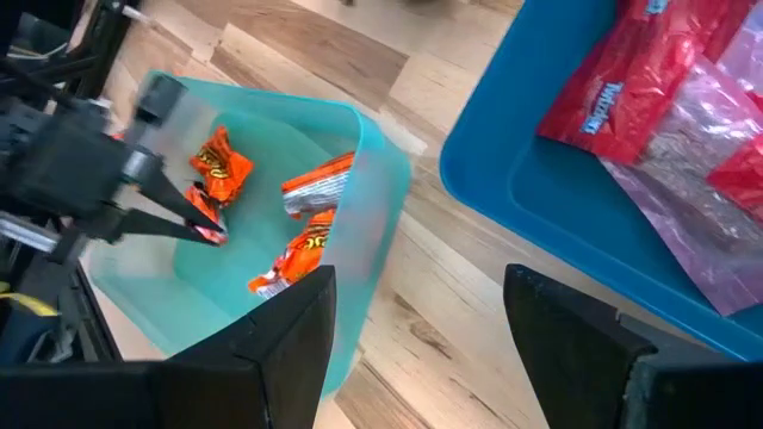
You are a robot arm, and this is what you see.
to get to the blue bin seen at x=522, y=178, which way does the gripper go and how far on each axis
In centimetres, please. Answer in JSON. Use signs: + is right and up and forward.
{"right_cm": 6.1, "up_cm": 0.1, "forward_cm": 10.7}
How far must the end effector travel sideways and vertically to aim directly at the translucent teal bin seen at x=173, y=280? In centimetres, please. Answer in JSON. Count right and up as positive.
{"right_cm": -21.4, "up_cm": -12.9}
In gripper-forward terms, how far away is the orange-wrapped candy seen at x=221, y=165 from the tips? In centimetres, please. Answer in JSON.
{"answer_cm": 23.1}
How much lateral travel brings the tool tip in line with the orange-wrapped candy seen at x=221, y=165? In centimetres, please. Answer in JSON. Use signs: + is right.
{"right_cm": -15.6}
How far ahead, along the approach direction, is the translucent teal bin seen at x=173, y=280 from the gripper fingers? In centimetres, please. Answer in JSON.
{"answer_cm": 22.0}
